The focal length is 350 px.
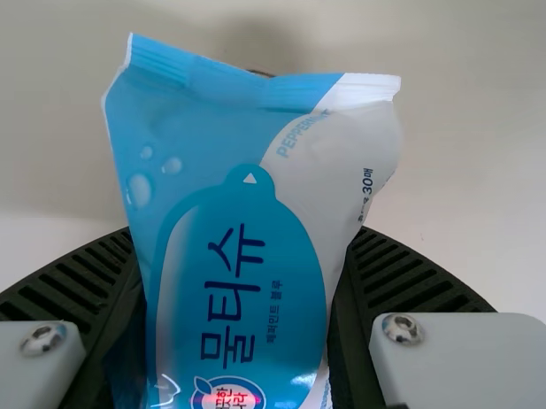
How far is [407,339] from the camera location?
64 millimetres

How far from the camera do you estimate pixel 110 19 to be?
130 mm

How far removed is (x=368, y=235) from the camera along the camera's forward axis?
0.109 m

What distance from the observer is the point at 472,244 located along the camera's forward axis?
0.183 metres

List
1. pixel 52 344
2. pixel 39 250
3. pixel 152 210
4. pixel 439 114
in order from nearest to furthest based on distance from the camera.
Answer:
pixel 52 344, pixel 152 210, pixel 39 250, pixel 439 114

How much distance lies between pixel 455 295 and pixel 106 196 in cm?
12.7

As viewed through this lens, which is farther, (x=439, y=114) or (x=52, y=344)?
(x=439, y=114)

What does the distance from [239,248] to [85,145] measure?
88mm

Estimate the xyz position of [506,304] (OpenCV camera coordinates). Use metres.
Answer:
(0.131, 0.056, 0.194)

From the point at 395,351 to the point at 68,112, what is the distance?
13.7 cm

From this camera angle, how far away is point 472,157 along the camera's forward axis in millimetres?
176

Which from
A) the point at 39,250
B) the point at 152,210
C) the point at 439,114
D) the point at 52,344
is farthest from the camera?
the point at 439,114

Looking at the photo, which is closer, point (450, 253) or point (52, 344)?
point (52, 344)

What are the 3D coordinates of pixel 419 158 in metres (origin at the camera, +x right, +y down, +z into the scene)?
(0.071, -0.023, 0.169)

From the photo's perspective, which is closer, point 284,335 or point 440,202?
point 284,335

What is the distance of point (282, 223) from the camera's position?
0.290 feet

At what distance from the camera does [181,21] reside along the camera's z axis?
136mm

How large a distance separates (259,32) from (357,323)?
0.121 meters

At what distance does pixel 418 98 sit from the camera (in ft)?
0.539

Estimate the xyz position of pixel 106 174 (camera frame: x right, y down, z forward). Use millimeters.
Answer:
(-67, -12, 138)

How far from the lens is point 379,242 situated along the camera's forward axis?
0.347ft

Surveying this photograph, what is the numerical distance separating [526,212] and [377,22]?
5.14 inches
